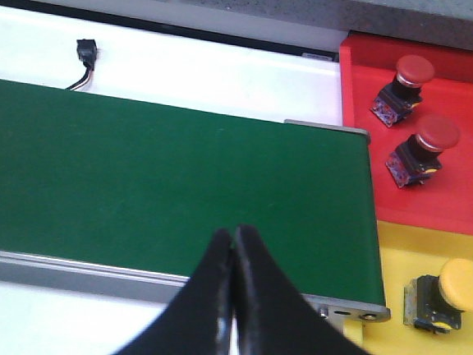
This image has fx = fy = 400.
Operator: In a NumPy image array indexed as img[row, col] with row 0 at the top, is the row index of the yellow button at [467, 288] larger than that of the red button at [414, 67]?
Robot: yes
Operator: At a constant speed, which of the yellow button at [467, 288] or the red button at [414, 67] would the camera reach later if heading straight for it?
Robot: the red button
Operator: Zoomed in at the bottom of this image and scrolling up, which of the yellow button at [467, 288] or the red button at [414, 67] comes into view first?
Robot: the yellow button
